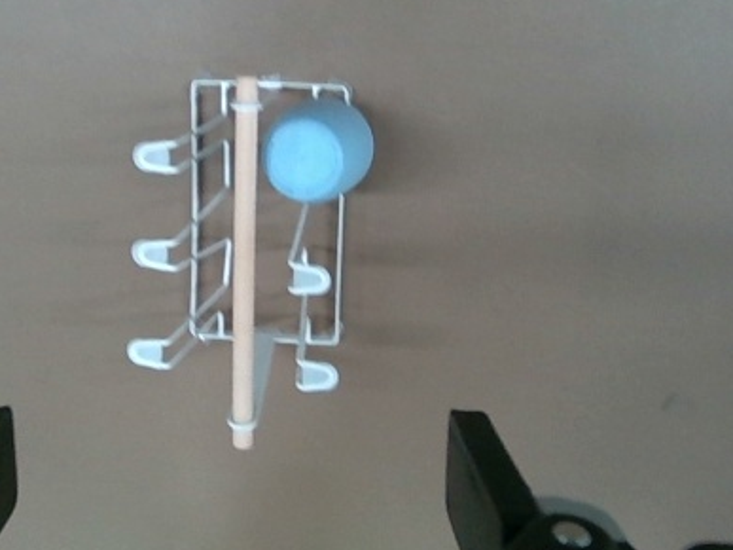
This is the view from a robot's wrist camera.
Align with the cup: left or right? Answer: right
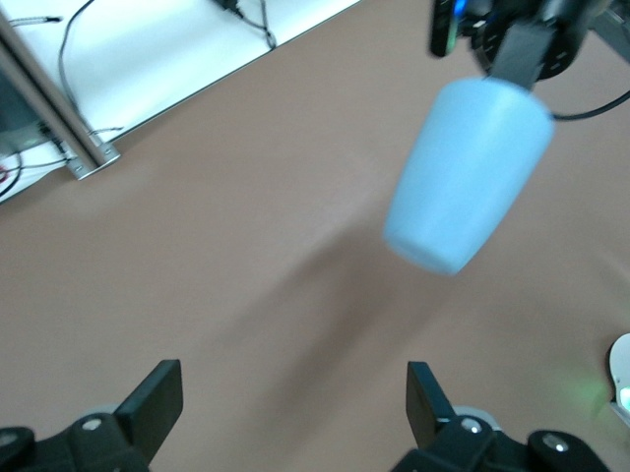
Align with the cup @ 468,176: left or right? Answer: right
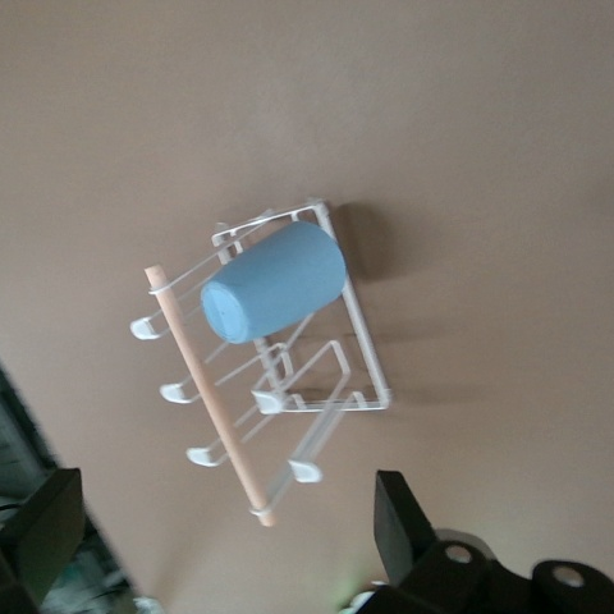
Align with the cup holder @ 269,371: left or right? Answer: right
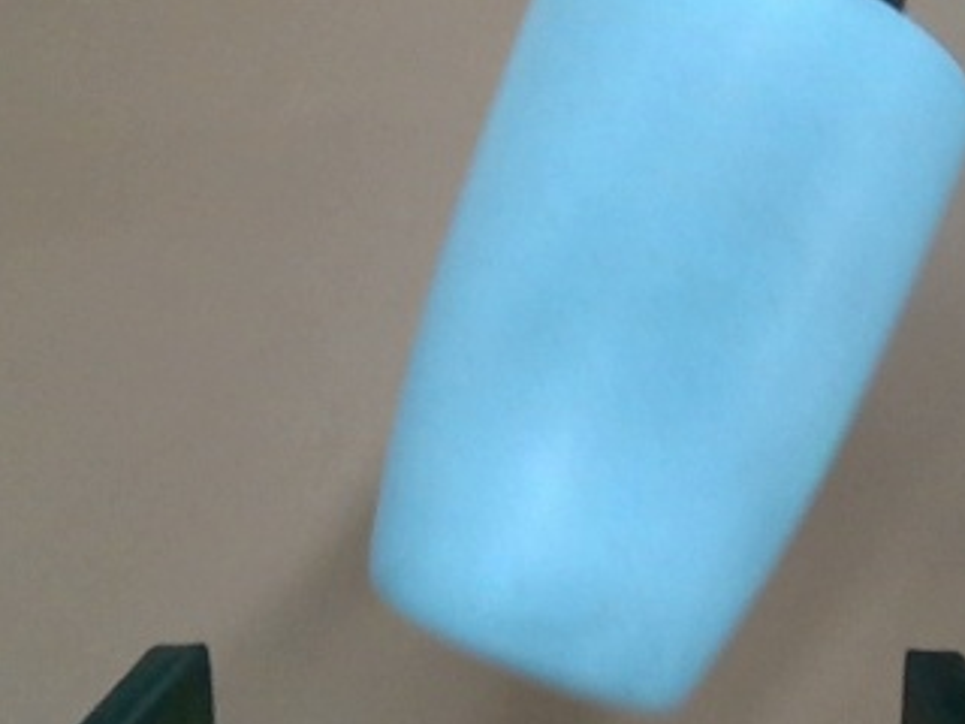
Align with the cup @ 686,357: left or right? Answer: right
